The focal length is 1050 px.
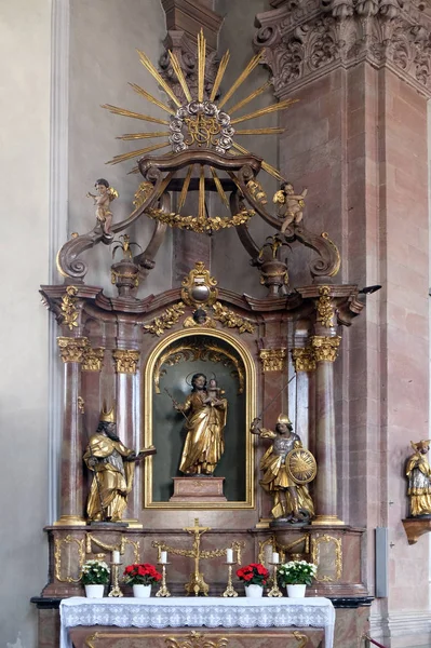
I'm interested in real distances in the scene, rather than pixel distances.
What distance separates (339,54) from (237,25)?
8.39 feet

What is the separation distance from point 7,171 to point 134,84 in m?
2.64

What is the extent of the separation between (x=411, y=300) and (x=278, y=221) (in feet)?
7.49

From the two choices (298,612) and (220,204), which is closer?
(298,612)

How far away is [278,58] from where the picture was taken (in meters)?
15.6

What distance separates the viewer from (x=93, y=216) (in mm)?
14211

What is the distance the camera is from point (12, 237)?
13078 millimetres

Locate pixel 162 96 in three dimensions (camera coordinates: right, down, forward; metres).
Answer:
(-0.80, -3.43, 15.91)

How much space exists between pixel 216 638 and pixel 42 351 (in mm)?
4054

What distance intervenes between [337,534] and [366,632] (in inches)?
45.6

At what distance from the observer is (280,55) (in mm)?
15531

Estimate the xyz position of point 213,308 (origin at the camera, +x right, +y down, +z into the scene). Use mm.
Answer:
(-28, -199, 13422)

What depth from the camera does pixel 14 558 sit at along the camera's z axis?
40.3ft

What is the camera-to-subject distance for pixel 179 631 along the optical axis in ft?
36.9

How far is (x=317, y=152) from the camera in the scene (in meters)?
14.7

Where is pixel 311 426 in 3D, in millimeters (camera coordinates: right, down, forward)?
(1184, 1257, 12977)

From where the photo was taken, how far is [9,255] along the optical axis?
13.0 metres

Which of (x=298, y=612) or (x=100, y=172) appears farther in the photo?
(x=100, y=172)

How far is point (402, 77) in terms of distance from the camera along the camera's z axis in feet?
47.9

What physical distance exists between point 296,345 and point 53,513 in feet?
11.9

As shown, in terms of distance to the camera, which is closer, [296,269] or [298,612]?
[298,612]
